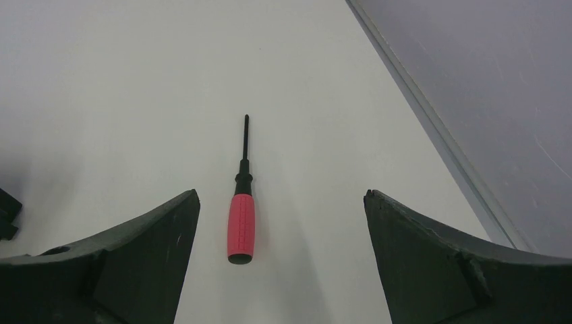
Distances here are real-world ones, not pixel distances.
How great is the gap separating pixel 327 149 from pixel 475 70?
21.4cm

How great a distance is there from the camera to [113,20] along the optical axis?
378 mm

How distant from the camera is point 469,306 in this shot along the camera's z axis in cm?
6.6

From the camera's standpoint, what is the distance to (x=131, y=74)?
0.33 metres

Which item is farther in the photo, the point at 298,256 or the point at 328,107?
the point at 328,107

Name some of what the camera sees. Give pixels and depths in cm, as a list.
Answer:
- white tabletop [135,81]: 32.7 cm

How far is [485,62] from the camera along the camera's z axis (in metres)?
0.34

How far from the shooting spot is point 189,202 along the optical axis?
0.13m

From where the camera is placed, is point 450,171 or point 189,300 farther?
point 450,171

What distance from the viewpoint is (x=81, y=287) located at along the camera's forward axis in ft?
0.21

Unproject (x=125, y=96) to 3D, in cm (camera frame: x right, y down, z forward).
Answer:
(-17.2, -7.2, 31.3)

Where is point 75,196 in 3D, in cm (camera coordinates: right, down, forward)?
(-17.8, 2.8, 24.6)

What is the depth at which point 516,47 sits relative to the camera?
306mm

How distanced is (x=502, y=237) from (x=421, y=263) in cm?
30.0

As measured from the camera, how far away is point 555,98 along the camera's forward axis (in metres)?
0.28

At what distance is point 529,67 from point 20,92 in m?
0.52

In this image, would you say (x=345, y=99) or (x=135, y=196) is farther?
(x=345, y=99)

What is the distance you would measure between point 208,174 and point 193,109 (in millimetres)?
86
